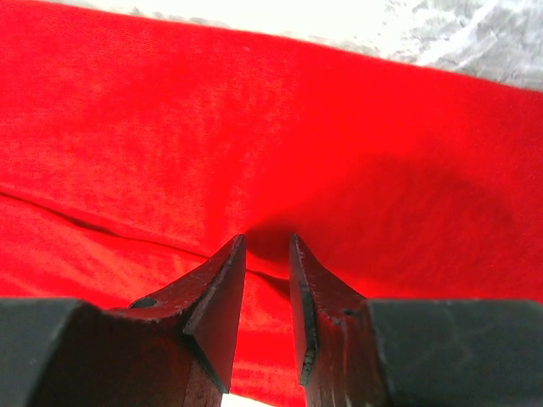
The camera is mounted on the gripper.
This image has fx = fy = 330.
> What's the depth of point (426, 136) in this frame?
Approximately 11.6 cm.
> How far off is point (3, 161) from whoever took this picture?
Approximately 17.7 cm.
> What's the as-the-crow-flies distance from point (192, 76) to point (3, 161)?
Approximately 12.7 cm.
> Would you say point (204, 318) lies more than 5 cm from where the camera is? Return a boolean.
True
> how far is it point (282, 382) to point (43, 205)
Approximately 17.8 cm.
> Which one is farther, camera-wise: point (282, 382) or point (126, 232)?
Point (282, 382).
> Of point (43, 205) and point (192, 76), which is a longer way from the camera?
Point (43, 205).
> Distance of point (426, 136) relative to point (204, 318)?
Approximately 9.4 cm.
